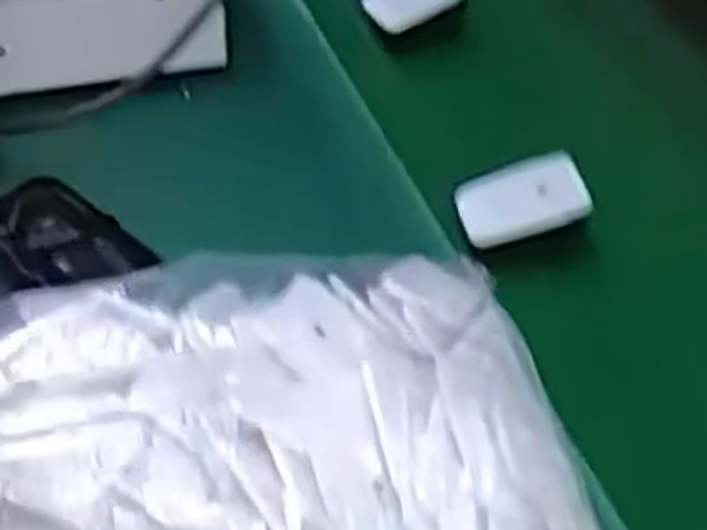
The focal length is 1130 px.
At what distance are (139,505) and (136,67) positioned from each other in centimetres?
34.5

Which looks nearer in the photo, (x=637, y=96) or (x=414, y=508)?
(x=414, y=508)

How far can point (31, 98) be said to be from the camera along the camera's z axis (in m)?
0.693

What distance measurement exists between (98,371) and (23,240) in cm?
17.0

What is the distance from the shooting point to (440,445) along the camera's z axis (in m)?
0.451

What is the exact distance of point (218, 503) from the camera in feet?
1.400

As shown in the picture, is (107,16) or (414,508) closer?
(414,508)

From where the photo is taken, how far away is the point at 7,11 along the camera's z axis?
0.648 meters

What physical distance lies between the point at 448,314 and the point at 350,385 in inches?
2.58

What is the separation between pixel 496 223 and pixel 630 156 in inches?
30.59

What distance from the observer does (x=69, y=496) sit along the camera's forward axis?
0.420 metres

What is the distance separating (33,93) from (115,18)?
71mm

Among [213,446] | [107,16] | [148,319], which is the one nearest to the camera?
[213,446]

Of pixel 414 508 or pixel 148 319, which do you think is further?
pixel 148 319

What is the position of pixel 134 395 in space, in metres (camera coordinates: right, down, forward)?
(-0.082, 0.049, 0.442)

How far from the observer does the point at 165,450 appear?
42.8 cm

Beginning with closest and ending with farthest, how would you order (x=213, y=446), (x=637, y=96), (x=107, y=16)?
(x=213, y=446)
(x=107, y=16)
(x=637, y=96)

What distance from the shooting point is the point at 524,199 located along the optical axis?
613mm

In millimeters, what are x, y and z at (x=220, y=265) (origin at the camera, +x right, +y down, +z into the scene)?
(-59, 0, 511)

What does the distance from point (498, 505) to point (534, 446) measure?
1.22 inches

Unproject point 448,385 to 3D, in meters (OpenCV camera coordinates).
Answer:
(0.042, 0.052, 0.496)

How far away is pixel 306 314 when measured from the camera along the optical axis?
1.625ft

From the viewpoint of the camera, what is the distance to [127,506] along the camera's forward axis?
0.423 meters
